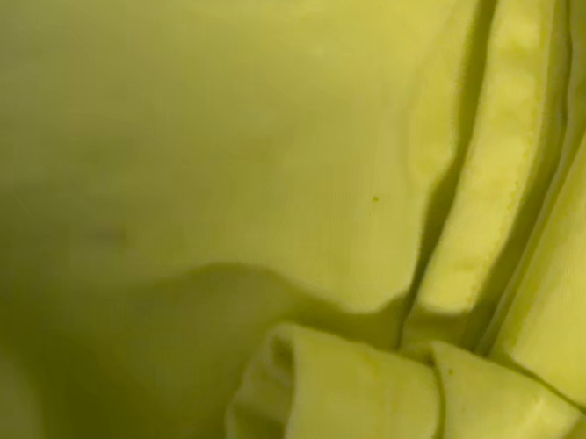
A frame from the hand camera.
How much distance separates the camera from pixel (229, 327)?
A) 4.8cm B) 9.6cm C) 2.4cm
B)
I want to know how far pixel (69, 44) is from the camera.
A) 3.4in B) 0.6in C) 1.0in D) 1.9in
A)
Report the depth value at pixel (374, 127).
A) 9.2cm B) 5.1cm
A)
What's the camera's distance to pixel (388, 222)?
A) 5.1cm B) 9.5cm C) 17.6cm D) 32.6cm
B)
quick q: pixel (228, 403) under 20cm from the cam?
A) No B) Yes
B)
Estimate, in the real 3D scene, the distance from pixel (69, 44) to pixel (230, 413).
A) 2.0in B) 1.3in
A)
